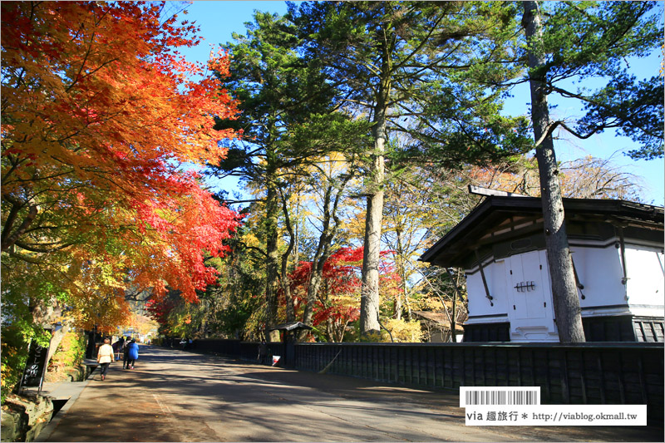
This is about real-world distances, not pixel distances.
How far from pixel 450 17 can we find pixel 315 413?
1647 cm

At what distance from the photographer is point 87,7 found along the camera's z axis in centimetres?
600

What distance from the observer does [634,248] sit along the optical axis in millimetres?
10844

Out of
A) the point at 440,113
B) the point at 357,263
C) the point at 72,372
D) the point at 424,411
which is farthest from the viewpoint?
the point at 357,263

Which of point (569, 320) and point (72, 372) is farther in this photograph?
point (72, 372)

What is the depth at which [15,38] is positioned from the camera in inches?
218

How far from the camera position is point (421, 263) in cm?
2512

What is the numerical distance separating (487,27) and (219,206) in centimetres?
1412

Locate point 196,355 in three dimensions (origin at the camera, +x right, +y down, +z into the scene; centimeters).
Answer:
(-1284, 1265, 3959)

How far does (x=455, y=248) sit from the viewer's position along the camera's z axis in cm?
1538

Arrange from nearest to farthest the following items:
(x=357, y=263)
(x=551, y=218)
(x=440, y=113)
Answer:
(x=551, y=218) → (x=440, y=113) → (x=357, y=263)

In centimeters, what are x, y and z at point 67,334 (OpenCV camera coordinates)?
(-1224, 523, 1938)

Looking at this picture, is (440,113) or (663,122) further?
(440,113)

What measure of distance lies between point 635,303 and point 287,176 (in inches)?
746

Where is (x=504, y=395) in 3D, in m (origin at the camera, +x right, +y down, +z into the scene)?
(2.77, 2.79, 6.73)

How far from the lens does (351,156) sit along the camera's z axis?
22656mm

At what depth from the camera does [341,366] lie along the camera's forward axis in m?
17.6

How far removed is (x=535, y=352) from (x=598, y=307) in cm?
327

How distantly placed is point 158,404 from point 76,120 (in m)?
6.79

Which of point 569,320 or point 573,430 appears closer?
point 573,430

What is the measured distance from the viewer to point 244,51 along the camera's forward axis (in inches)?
888

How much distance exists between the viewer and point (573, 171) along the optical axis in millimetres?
22438

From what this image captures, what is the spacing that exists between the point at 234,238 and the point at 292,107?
8.92 m
